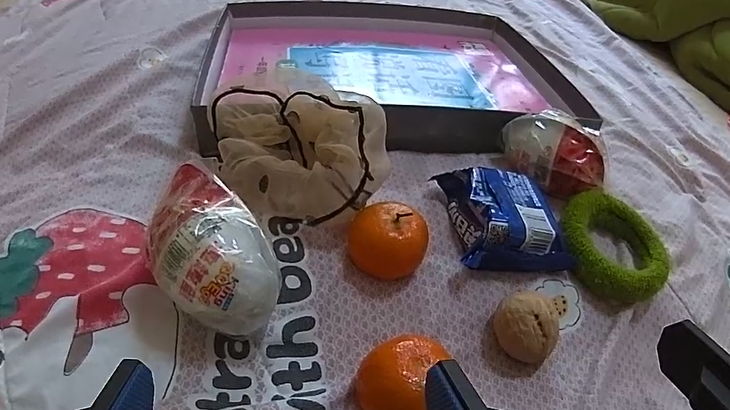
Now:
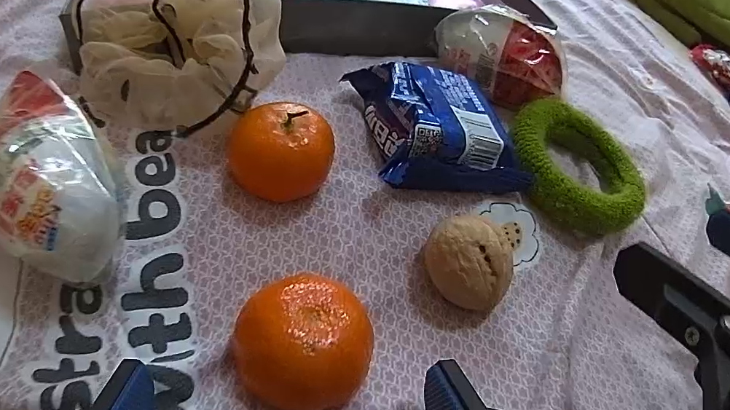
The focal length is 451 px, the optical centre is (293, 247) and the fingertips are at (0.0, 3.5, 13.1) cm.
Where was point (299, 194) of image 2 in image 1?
[401, 274]
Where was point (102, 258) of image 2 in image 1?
[262, 319]
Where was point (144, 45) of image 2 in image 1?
[272, 144]
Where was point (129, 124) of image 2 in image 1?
[261, 209]
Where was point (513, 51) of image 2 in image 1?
[565, 152]
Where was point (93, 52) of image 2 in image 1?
[232, 148]
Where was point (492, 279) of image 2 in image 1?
[543, 339]
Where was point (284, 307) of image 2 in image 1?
[399, 356]
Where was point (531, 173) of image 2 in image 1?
[576, 256]
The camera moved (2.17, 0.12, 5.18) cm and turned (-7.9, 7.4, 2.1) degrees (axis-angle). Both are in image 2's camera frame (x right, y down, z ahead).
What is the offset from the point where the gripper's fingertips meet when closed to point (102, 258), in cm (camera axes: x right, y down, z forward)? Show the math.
Same point in image 1: (262, 319)
Lens distortion: too large to triangulate
Depth ≈ 12.4 cm
Right of the camera ≈ -5.6 cm
Down from the camera ≈ 0.3 cm
Offset = (right, down, depth) - fingertips = (-5.6, 0.3, 12.4) - (0.0, 3.5, 13.1) = (-5.6, -3.2, -0.7) cm
Between the fingers? no
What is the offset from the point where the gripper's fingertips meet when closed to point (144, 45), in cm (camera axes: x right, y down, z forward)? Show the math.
Same point in image 1: (272, 144)
Lens distortion: too large to triangulate
Depth ≈ 17.6 cm
Right of the camera ≈ -6.5 cm
Down from the camera ≈ -8.9 cm
Offset = (right, down, depth) - fingertips = (-6.5, -8.9, 17.6) - (0.0, 3.5, 13.1) = (-6.5, -12.4, 4.5) cm
Between the fingers? no
